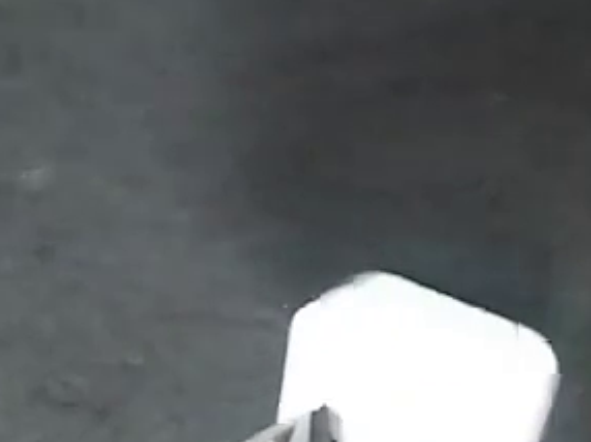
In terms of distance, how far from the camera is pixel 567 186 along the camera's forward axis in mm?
120

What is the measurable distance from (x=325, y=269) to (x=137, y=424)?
37mm

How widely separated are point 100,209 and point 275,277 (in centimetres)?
2.4

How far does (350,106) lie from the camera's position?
0.118 m

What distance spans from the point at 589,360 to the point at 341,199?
0.042 m

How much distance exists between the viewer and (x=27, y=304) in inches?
5.17

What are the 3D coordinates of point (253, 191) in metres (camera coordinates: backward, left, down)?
(-0.123, 0.005, -0.004)

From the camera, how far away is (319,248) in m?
0.125

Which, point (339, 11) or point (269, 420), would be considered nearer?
point (339, 11)

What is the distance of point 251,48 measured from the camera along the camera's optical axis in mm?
117

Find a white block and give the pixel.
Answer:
(420, 430)

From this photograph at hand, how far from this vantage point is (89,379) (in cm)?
13.5

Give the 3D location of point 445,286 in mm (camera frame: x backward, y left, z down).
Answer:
(-126, -20, 9)

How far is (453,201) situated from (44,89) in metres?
0.053

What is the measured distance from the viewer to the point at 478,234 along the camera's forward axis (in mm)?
123

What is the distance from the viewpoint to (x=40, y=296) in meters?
0.131

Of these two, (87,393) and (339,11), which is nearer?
(339,11)
